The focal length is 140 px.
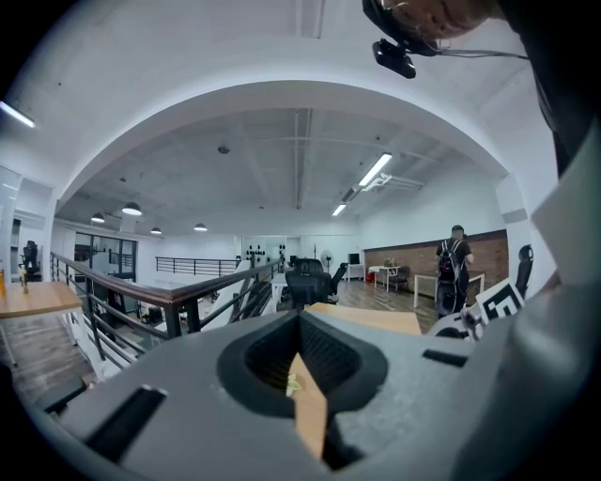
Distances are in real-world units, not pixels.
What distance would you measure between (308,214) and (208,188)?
3.625 m

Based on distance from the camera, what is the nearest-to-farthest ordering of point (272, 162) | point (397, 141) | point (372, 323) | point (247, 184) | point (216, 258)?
point (372, 323), point (397, 141), point (272, 162), point (247, 184), point (216, 258)

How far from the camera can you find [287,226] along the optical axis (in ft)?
17.023

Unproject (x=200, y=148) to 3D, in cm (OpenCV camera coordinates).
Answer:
(-216.7, -201.2, 242.7)

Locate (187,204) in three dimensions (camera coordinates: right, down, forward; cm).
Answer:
(-457.7, -147.3, 484.4)

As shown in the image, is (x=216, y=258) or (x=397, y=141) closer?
(x=397, y=141)

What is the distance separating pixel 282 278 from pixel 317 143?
2.716 m

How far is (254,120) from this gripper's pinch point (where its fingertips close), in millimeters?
3009

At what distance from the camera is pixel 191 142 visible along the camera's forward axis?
7.157ft

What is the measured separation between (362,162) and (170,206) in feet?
23.517

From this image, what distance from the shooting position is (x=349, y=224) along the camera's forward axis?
537.6 centimetres

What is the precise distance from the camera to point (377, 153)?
2.645 metres

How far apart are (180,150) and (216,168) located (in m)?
1.012

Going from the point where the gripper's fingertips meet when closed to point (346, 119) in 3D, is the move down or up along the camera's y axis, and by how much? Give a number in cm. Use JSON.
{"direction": "up", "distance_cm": 213.0}

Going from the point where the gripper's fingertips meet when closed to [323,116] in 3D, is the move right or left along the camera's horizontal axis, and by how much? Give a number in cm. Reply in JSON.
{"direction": "right", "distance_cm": 38.2}

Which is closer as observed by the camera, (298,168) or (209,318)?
(209,318)

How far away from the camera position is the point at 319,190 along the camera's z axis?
4.580m

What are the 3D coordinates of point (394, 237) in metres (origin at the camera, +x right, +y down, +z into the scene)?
(2.967, -0.092, 3.907)

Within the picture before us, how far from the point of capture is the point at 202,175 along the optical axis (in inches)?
131.63

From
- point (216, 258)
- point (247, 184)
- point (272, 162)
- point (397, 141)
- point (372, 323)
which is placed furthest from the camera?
point (216, 258)

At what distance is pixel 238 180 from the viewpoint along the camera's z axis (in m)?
3.872

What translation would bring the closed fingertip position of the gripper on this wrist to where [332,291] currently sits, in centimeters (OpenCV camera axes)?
(75.9, 111.8, 295.2)

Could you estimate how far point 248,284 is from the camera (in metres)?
4.949

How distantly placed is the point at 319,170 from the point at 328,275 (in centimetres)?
306.5

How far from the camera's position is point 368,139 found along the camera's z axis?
230.0 centimetres

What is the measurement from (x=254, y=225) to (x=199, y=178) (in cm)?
241.6
